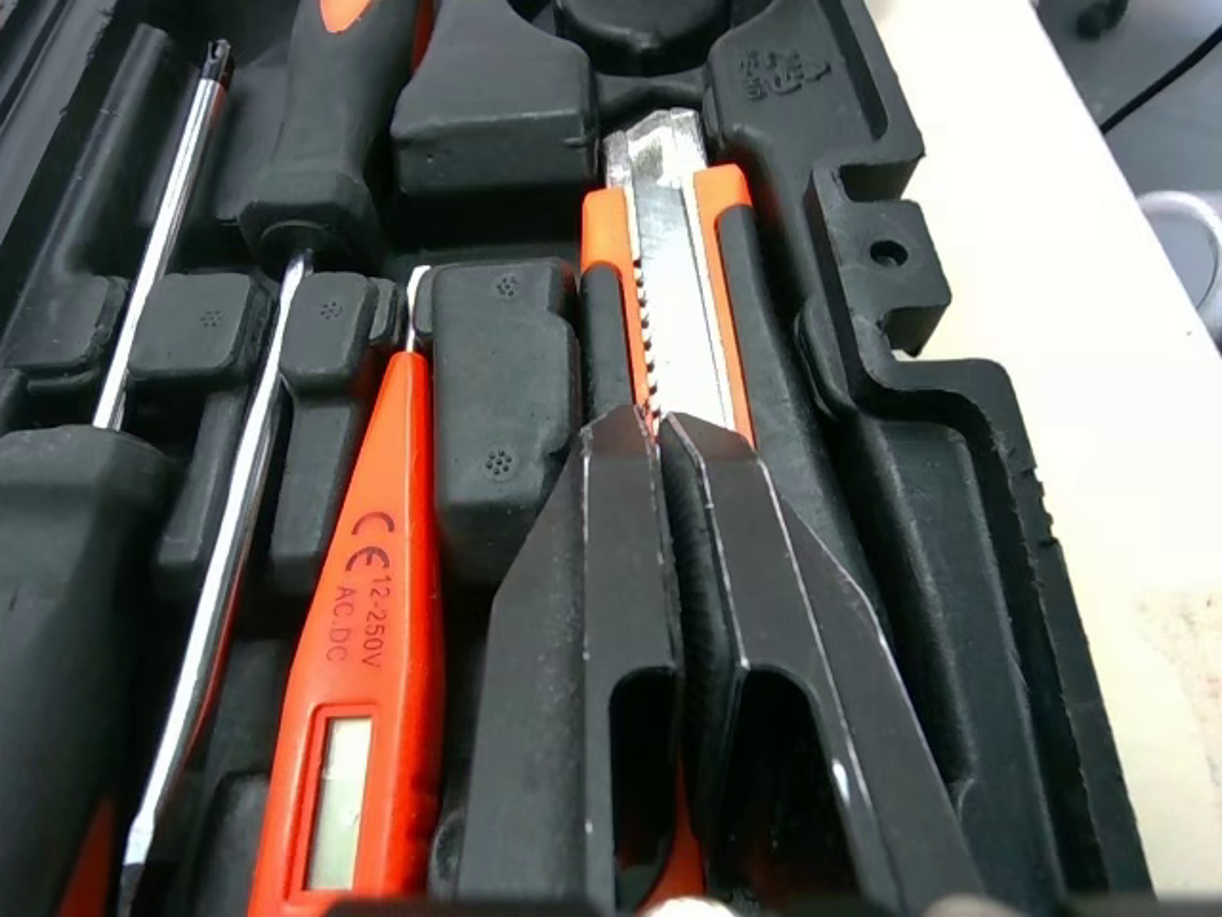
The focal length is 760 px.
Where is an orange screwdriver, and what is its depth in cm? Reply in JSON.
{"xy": [350, 820], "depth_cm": 7.7}
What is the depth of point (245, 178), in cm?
13.6
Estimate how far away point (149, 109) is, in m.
0.139
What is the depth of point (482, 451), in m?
0.098
